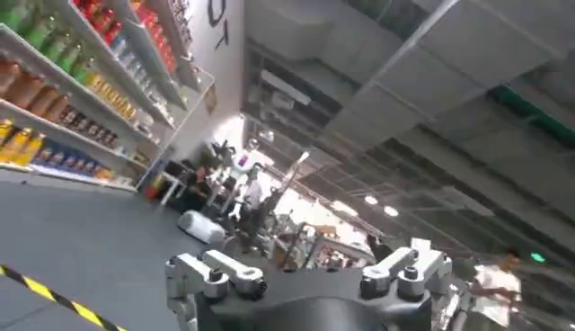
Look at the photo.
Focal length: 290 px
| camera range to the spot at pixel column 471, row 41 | 104.4 in |
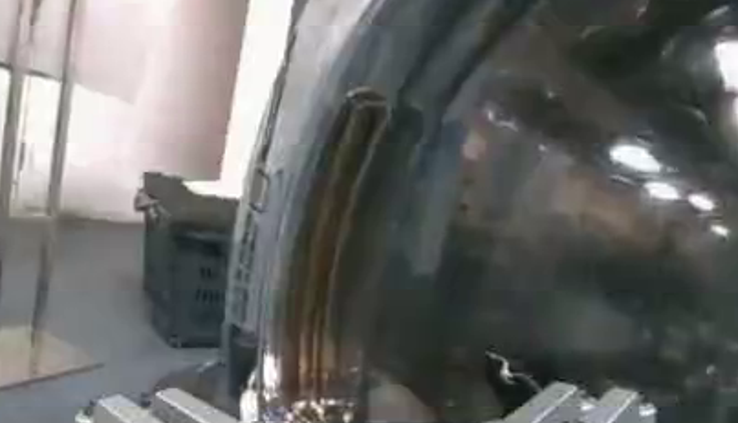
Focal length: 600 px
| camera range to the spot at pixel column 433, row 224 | 10.3 in |
